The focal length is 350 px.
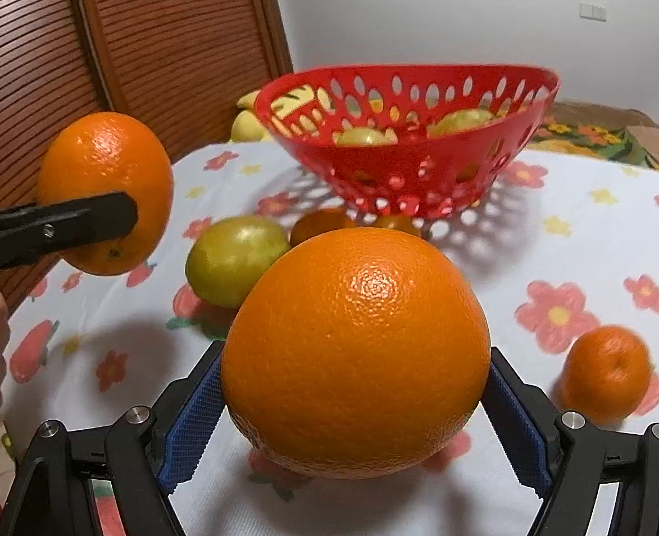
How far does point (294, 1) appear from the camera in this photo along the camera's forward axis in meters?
1.780

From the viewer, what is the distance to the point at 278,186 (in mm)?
359

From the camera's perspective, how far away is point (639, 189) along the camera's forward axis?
230mm

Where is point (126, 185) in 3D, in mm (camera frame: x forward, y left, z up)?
(127, 88, 34)

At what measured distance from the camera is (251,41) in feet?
3.489

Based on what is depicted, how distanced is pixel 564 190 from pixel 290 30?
2348 millimetres

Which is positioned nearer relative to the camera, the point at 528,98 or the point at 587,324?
the point at 587,324

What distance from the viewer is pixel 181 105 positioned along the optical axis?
0.881m

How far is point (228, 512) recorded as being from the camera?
131mm

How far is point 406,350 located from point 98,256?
13.5cm

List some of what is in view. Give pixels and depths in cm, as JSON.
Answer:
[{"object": "yellow-green fruit", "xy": [236, 260], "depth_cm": 19.3}, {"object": "small tangerine", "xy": [605, 369], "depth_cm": 10.4}]

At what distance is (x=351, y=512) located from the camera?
0.405 feet

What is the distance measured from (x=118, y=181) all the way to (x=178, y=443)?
4.26 inches

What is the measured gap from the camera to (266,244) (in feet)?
0.659

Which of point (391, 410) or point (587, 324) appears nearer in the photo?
point (391, 410)

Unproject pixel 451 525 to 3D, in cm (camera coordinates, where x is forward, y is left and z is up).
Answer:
(10.9, -4.8, -11.0)

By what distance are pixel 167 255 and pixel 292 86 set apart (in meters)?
0.202

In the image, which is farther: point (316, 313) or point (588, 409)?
point (588, 409)
